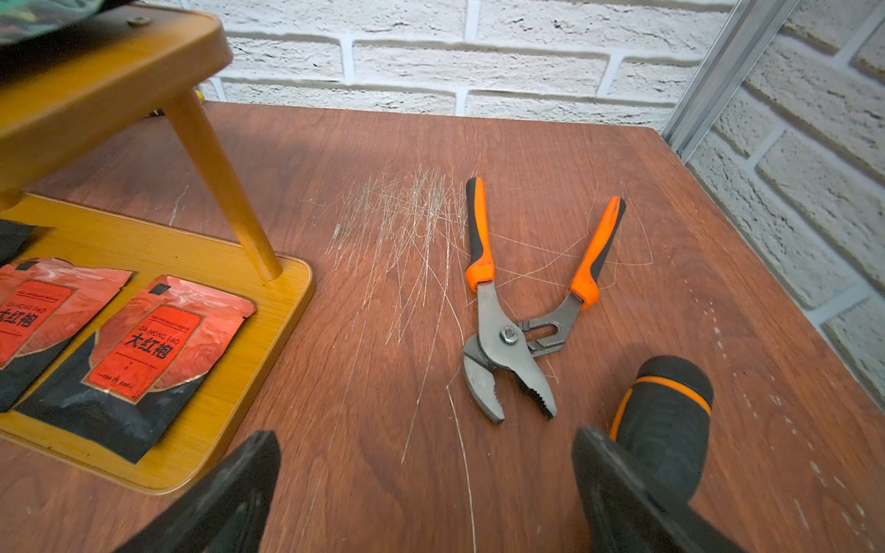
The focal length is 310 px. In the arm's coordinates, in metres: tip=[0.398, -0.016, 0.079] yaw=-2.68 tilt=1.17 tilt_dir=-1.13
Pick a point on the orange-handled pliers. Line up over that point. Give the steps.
Orange-handled pliers: pixel (508, 335)
Going straight down, the gripper lands at: (423, 486)
Offset right in the picture ≈ 0.049 m
Offset up in the picture ≈ 0.069 m
Picture right, in the arm's axes = (cos(yaw), sin(yaw)) = (cos(-2.68), sin(-2.68)) = (-0.895, -0.445)
Picture up, in the arm's axes = (-sin(yaw), cos(yaw)) = (0.445, -0.895)
Move = offset right × picture right + offset up × picture up = 0.049 × (-0.895, -0.445) + 0.069 × (0.445, -0.895) = (-0.013, -0.084) m
Target = tip + move = (0.398, -0.016) + (-0.013, -0.084) = (0.385, -0.100) m
Length of the move = √((-0.013)² + (-0.084)²) = 0.085 m
Lined up already (within 0.02 m)? 0.085 ≥ 0.02, so no
